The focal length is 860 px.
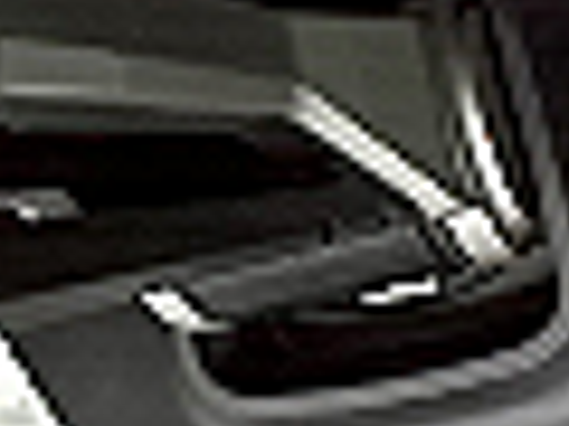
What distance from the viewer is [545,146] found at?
43.2cm

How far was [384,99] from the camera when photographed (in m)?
0.348

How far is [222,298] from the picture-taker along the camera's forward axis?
0.461 m

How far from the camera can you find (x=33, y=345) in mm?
605

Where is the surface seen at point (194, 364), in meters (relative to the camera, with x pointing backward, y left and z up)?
(-0.548, 0.054, -0.094)

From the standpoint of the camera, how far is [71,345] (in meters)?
0.599

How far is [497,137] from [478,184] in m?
0.028

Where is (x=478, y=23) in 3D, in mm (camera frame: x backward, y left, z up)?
(-424, -98, 96)

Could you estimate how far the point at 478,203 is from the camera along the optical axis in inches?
15.89

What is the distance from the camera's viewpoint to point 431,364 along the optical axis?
0.471m

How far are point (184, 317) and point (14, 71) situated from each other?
29.7cm

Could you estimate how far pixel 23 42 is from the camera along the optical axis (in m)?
0.212

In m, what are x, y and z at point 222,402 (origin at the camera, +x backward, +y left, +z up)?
(-0.540, 0.036, -0.117)

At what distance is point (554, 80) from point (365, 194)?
176 millimetres

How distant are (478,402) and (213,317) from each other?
0.507ft

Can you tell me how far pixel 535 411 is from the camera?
1.490 feet
